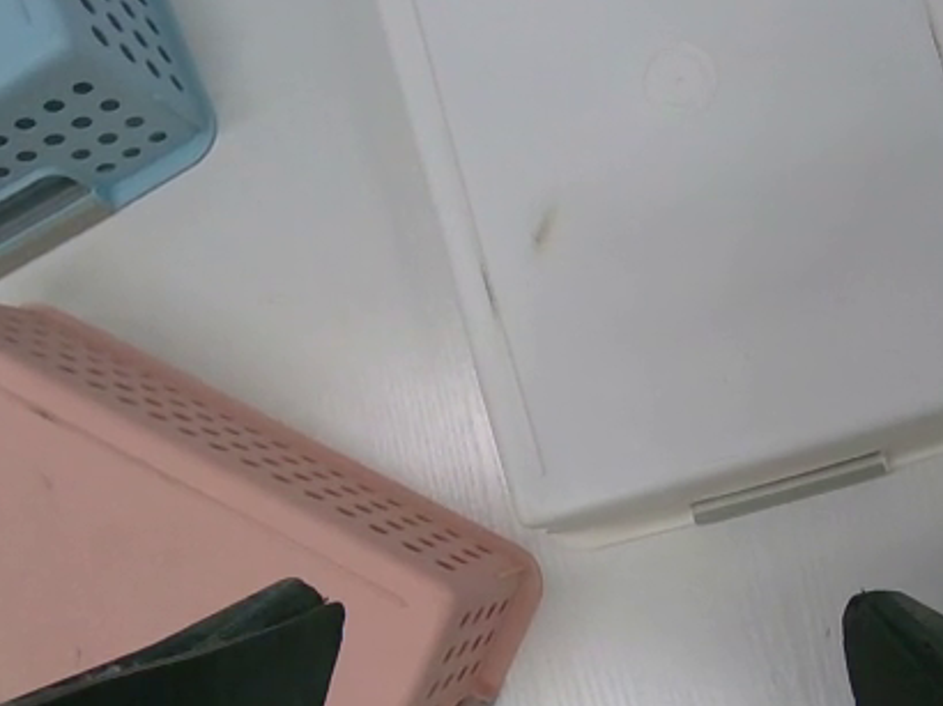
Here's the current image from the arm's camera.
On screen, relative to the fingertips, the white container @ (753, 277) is higher.
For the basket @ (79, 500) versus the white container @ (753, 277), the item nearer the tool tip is the white container.
